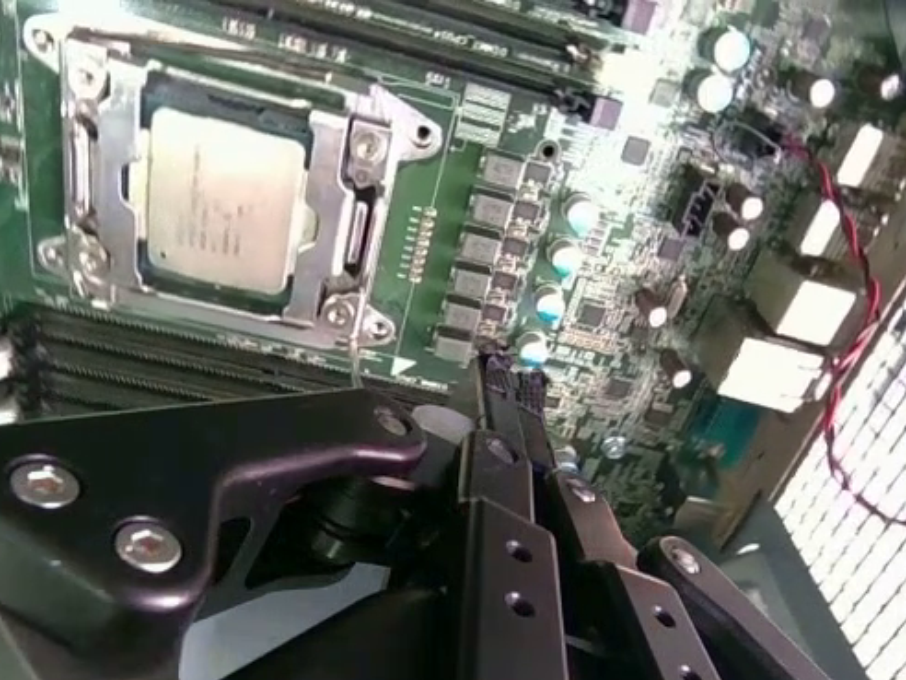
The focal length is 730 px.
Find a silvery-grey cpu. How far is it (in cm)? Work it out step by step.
Position in the image: (225, 194)
Edge pixels: (146, 187), (303, 220)
Size in the image = sqrt((303 - 146)^2 + (220 - 187)^2) = 160 px
Actual size ≈ 4.1 cm
Distance from the camera = focal length * actual size / size in the image = 730 * 4.1 / 160 = 18.7 cm
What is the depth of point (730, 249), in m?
0.20
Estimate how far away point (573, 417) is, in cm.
23.1
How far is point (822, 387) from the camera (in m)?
0.19
